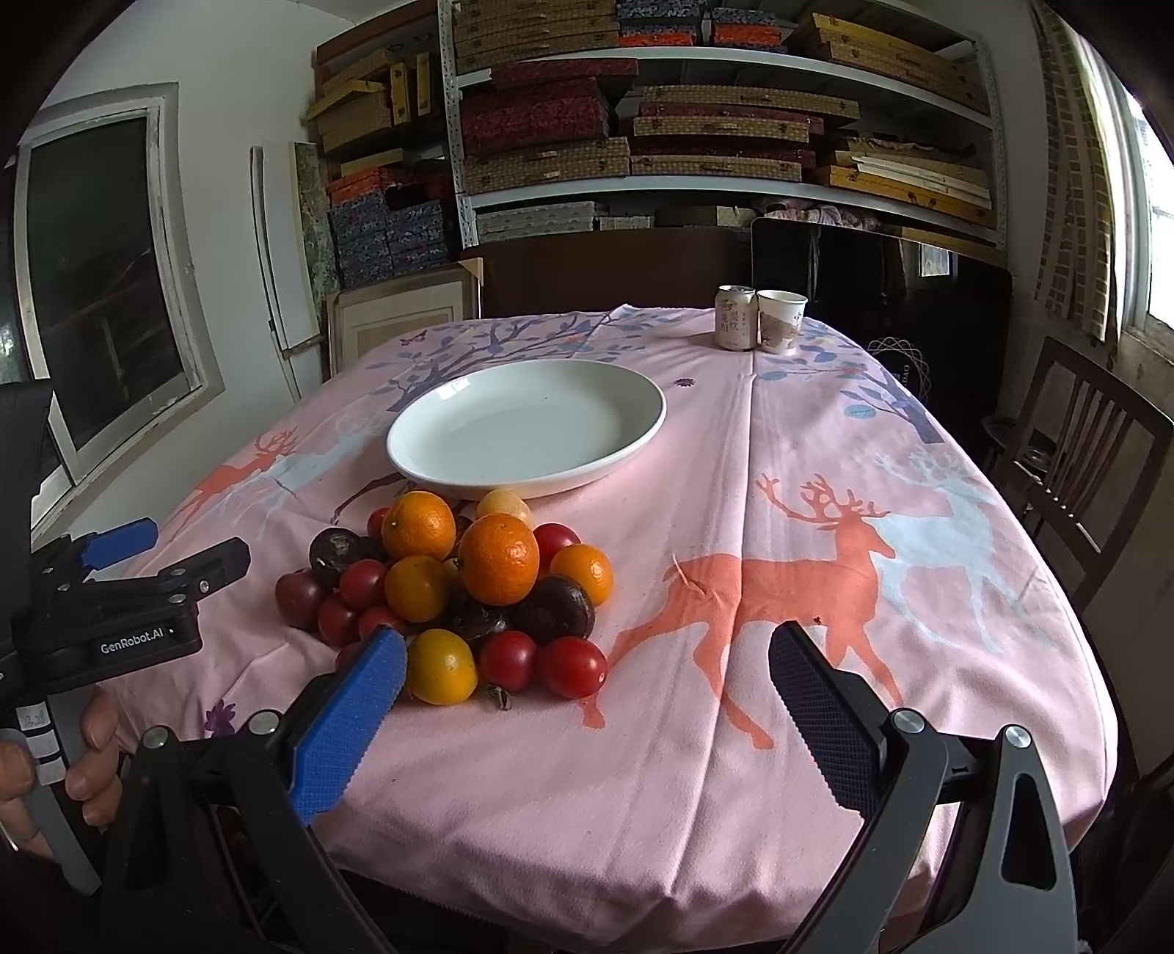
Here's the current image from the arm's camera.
The distance between the lens and the white plate at (548, 425) is 43.9 centimetres.
The width across the small red tomato at (572, 667) works out to 3.1 centimetres.
The orange at (499, 548) is approximately 4.0 centimetres in width.
